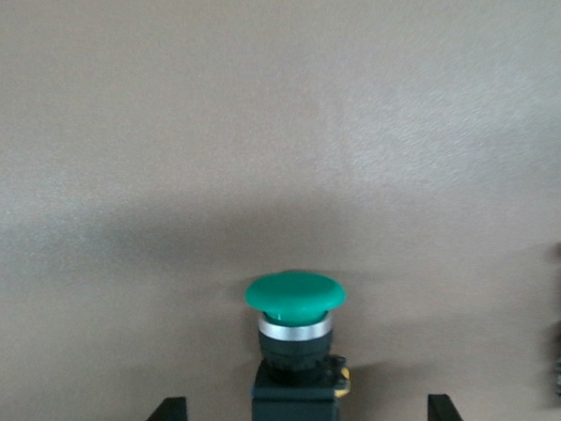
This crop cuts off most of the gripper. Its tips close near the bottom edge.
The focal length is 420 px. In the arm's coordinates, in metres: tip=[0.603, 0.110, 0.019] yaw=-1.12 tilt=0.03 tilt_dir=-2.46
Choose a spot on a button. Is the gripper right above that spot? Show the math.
Button: at (294, 348)
Going straight down, the gripper lands at: (307, 403)
Gap right in the image ~ -0.004 m
Gap up in the image ~ 0.024 m
Image right, in the arm's axes = (cos(yaw), sin(yaw)) = (cos(-1.12), sin(-1.12)) = (0.436, -0.900)
Image up, in the arm's axes = (-sin(yaw), cos(yaw)) = (0.900, 0.436)
Move = gap right * image right + gap up * image up = -0.004 * (0.436, -0.900) + 0.024 * (0.900, 0.436) = (0.020, 0.014) m
Target = tip + move = (0.603, 0.110) + (0.020, 0.014) = (0.623, 0.124) m
Distance to move = sqrt(0.020**2 + 0.014**2) = 0.024 m
Lined up (within 0.02 m)? 0.024 >= 0.02, so no
